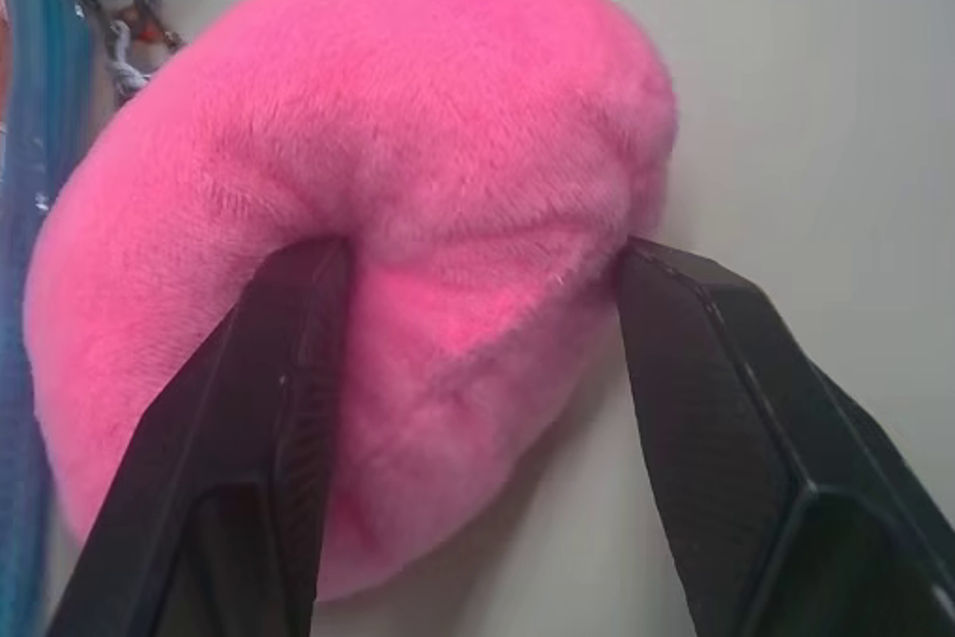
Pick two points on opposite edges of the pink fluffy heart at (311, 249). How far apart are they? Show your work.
Physical size ≈ 7.3 cm
Edge pixels: (116, 117), (557, 415)
Size in the image = √((557 − 116)² + (415 − 117)²) = 532 px
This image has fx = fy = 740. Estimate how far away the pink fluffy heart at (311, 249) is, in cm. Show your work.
Depth = focal length × physical size / size in the image = 740 × 7.3 / 532 = 10.2 cm
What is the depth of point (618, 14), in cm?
9.9
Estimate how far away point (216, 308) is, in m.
0.09
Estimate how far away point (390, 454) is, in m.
0.09
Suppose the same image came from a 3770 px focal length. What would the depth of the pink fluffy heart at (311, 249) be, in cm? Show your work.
Depth = focal length × physical size / size in the image = 3770 × 7.3 / 532 = 51.7 cm
